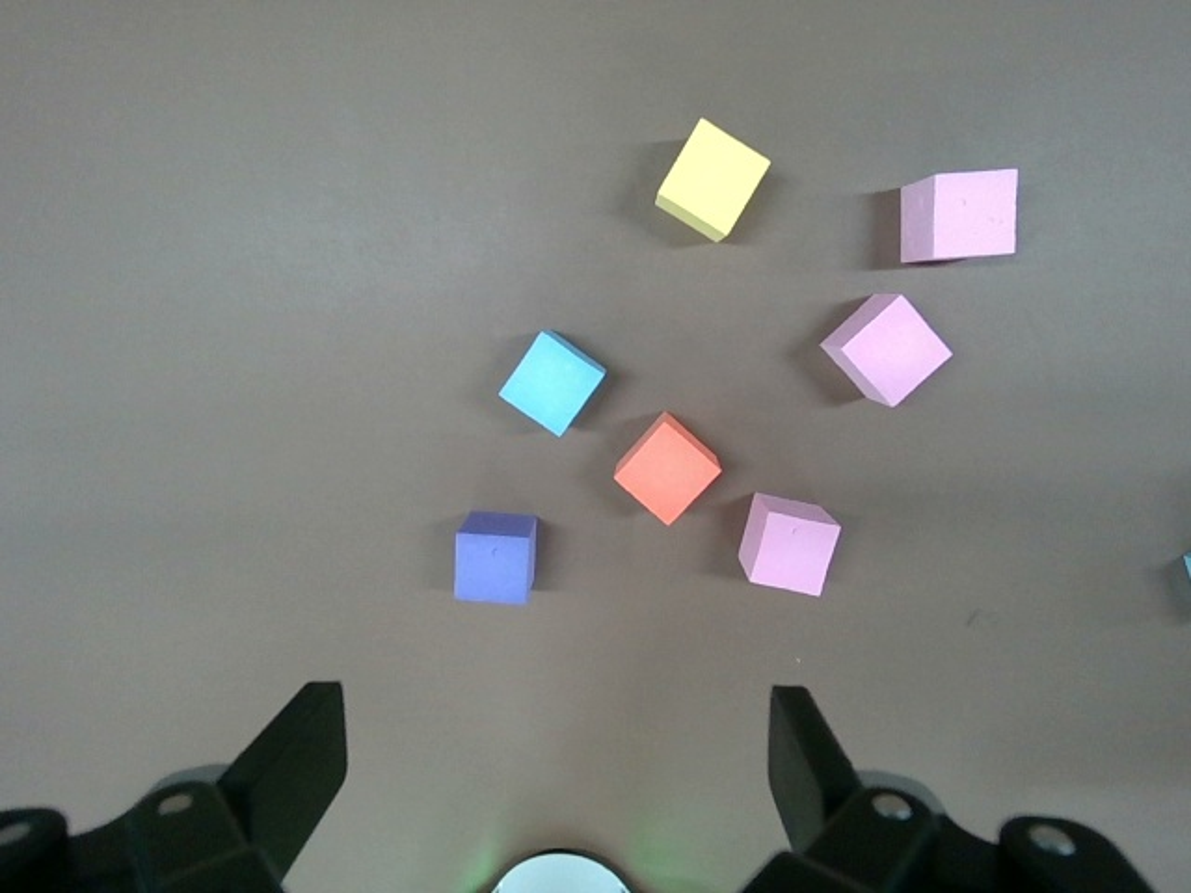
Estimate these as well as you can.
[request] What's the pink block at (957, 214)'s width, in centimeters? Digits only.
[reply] 8.1
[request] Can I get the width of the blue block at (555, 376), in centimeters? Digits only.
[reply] 5.8
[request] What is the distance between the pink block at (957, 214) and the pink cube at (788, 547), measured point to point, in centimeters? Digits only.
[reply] 28.1
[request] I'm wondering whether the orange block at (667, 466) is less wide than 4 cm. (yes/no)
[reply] No
